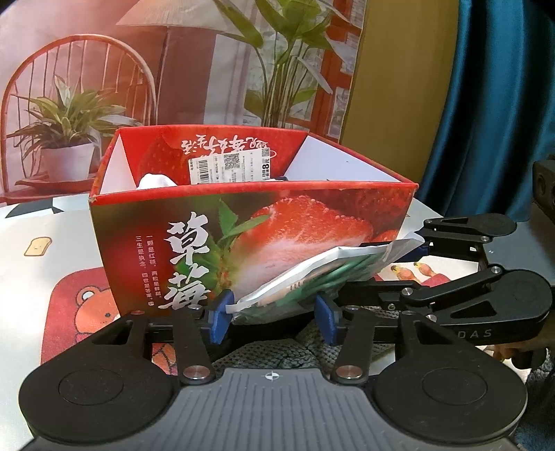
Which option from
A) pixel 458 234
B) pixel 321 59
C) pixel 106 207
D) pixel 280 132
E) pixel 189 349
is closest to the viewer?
pixel 189 349

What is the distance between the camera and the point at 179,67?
1.409ft

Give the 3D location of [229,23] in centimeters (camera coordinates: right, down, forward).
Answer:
(-9.0, -44.0, 40.8)

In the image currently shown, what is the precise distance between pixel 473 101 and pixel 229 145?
2.207 ft

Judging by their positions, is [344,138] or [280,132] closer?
[280,132]

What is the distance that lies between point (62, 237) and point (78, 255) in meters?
0.058

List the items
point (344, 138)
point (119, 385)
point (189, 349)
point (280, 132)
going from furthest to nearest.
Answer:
point (344, 138) > point (280, 132) > point (189, 349) > point (119, 385)

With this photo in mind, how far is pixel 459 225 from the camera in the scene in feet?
0.621

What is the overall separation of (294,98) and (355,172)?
0.360 m

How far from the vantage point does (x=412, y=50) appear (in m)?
0.535

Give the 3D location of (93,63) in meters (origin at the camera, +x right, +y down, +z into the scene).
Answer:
(-0.357, -0.335, 0.337)

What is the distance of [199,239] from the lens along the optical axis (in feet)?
0.518

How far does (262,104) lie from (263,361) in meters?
0.548

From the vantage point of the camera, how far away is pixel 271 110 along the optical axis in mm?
565

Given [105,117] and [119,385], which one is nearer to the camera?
[119,385]

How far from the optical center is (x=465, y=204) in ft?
1.619

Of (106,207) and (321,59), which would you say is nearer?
(106,207)

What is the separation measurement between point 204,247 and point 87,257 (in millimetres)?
188

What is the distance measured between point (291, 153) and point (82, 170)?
0.455 metres

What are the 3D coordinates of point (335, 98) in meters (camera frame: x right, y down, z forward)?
(0.166, -0.352, 0.603)

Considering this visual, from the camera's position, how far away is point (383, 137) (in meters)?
0.685

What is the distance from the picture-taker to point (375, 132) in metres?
0.674

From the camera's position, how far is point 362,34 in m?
0.512
